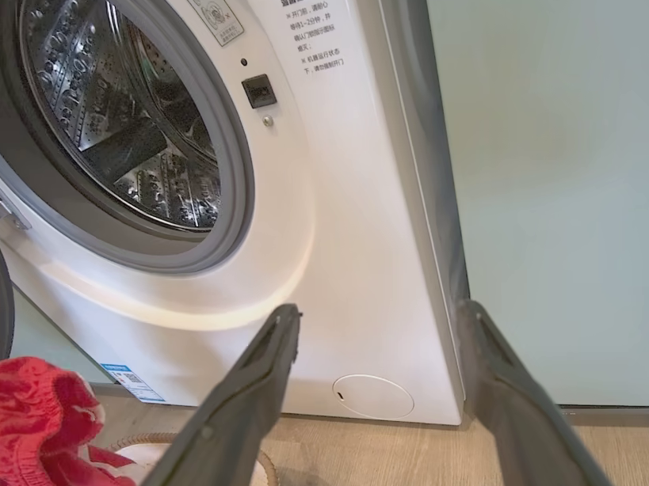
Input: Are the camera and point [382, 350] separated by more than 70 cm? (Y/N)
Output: N
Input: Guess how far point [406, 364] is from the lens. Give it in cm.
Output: About 44.5 cm
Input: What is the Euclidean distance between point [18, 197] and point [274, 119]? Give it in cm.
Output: About 36.8 cm
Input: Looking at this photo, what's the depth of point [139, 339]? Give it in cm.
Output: About 60.1 cm
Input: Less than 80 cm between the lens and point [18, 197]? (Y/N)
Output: Y
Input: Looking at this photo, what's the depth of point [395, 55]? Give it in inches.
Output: About 10.1 in
